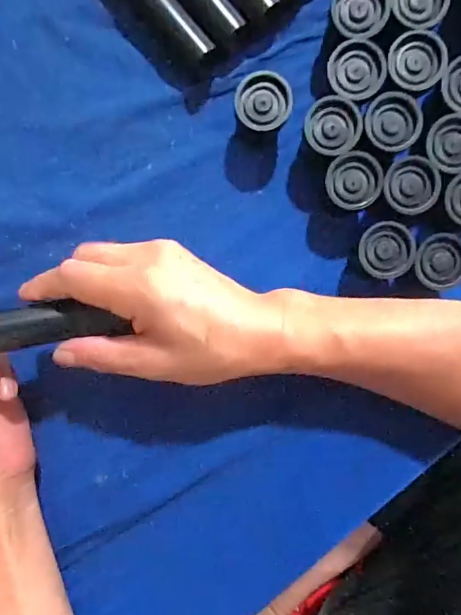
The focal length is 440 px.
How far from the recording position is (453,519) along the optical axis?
1.456 feet

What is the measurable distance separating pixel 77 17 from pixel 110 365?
9.56 inches

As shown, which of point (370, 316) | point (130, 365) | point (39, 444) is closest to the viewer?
point (130, 365)

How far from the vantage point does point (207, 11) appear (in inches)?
12.03

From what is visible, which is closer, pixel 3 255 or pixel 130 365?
pixel 130 365

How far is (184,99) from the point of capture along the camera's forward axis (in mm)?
317

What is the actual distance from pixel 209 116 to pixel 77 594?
35.7 centimetres

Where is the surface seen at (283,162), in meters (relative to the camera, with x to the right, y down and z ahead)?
(0.036, -0.100, 0.324)

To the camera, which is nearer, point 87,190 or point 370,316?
point 370,316

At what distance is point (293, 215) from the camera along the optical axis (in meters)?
0.32

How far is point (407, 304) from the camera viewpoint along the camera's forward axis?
0.920 ft

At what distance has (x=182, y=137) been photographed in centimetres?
32.0

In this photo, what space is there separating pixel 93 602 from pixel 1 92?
37.2 cm

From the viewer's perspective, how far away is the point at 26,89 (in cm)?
31.6

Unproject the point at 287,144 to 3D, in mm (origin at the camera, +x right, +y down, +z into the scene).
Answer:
(39, -112, 323)

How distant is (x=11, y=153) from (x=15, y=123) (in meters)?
0.02

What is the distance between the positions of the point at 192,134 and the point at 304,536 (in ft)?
1.02

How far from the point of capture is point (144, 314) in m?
0.23

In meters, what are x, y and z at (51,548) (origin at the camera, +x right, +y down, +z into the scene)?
(-0.129, 0.173, 0.289)

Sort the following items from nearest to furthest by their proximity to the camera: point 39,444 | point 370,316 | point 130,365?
point 130,365 < point 370,316 < point 39,444

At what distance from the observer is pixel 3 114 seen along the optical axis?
0.32 m

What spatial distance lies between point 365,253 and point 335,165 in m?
0.06
